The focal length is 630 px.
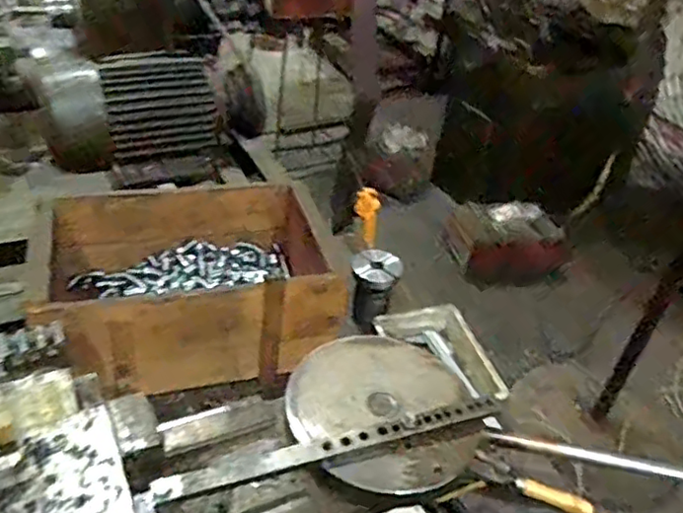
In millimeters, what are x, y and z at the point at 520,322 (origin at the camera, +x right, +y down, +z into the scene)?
(679, 249, 2405)

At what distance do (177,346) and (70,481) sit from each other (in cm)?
29.5

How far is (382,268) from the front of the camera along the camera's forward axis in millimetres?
891

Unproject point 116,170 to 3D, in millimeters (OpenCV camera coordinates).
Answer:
(-363, -139, 1025)

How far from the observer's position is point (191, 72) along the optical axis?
1041 mm

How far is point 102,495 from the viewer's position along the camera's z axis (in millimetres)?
458

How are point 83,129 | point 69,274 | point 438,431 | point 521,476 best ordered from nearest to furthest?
point 438,431 < point 521,476 < point 69,274 < point 83,129

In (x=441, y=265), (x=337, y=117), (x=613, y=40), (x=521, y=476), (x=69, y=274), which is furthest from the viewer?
(x=337, y=117)

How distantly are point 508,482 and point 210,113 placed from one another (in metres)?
0.724

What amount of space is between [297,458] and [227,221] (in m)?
0.458

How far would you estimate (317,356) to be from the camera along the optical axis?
66.5 cm

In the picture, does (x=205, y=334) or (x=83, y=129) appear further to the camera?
(x=83, y=129)

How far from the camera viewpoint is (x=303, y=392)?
2.080 feet

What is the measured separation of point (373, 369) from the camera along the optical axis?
65.7 centimetres

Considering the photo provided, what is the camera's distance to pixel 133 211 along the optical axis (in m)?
0.898

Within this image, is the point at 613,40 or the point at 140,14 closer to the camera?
the point at 140,14

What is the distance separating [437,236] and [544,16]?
866 millimetres

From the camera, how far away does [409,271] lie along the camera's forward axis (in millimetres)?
2545

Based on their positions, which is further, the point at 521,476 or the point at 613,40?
the point at 613,40

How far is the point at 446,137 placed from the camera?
290.8cm

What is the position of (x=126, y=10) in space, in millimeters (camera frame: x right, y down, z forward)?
(-424, -486, 1254)

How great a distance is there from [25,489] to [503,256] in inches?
82.40

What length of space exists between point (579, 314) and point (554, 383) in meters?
0.576
